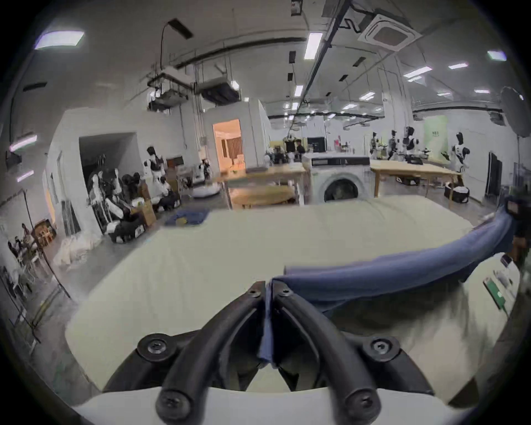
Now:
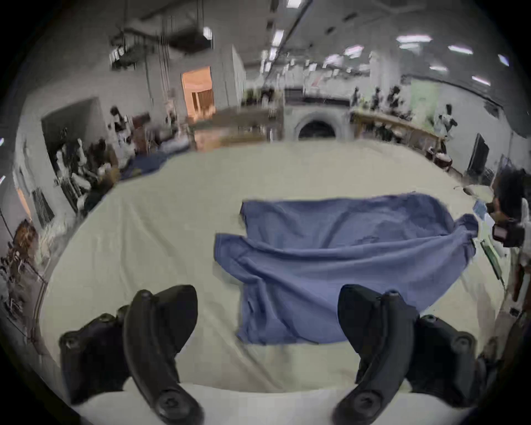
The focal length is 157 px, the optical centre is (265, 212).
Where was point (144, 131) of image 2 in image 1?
[177, 173]
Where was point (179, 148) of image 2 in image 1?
[210, 193]
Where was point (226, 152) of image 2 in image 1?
[262, 214]
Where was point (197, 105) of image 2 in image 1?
[226, 152]
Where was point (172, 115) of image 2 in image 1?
[204, 163]
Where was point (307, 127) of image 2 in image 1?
[332, 185]
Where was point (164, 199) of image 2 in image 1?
[213, 257]
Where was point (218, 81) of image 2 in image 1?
[247, 134]
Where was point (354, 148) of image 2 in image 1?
[375, 210]
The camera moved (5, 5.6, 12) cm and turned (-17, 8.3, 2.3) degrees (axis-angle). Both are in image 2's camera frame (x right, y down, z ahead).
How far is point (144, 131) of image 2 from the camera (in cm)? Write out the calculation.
In image 1: (177, 173)
Lens distortion: too large to triangulate
Estimated depth: about 299.5 cm
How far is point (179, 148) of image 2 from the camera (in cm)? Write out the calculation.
In image 1: (210, 193)
Lens distortion: too large to triangulate
Estimated depth: about 299.3 cm
